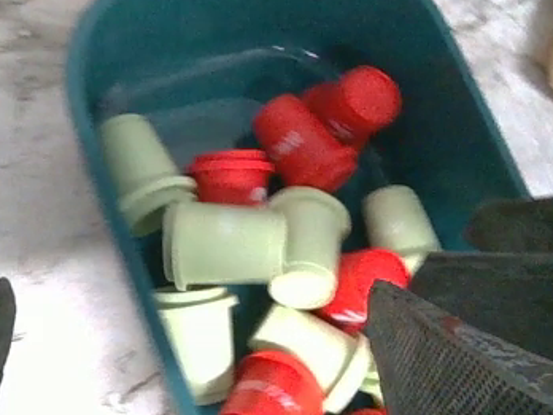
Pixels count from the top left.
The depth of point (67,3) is 28 cm.
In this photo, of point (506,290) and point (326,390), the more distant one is point (326,390).
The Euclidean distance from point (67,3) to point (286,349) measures 18 cm.
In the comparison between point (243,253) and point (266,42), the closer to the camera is point (243,253).
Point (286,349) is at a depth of 24 cm.
